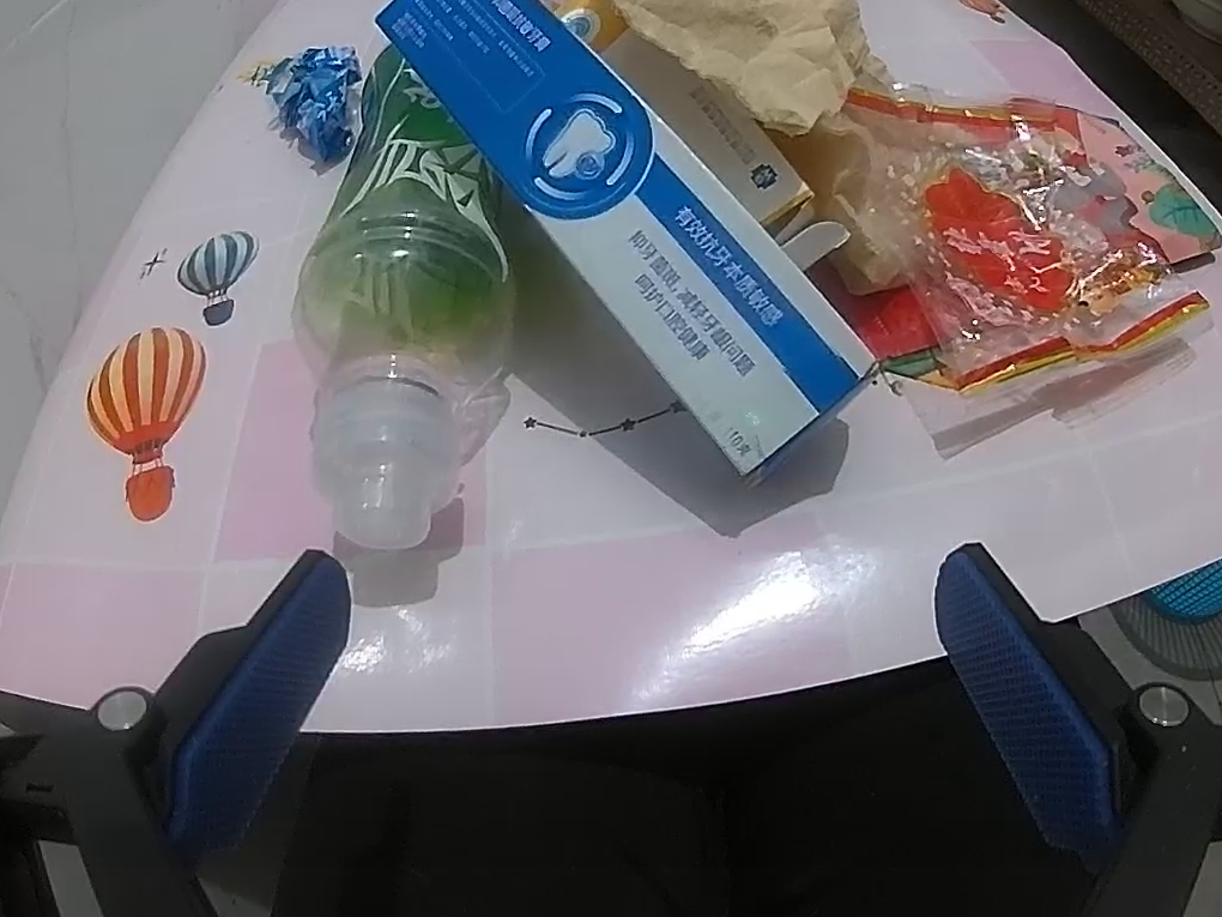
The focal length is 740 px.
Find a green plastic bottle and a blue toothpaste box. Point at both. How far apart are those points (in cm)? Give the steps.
Green plastic bottle: at (403, 264), depth ≈ 20.2 cm
Blue toothpaste box: at (630, 204), depth ≈ 20.3 cm
Difference in the image plane ≈ 6.7 cm
Depth difference = 20.3 - 20.2 = 0.1 cm
Total distance = √(difference in the image plane² + depth difference²) = √(6.7² + 0.1²) = 6.7 cm
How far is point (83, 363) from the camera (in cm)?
26.3
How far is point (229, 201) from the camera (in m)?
0.33
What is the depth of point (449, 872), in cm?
16.7
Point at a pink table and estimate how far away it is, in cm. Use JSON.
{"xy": [642, 623], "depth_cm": 19.1}
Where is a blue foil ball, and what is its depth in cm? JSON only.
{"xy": [313, 96], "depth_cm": 34.3}
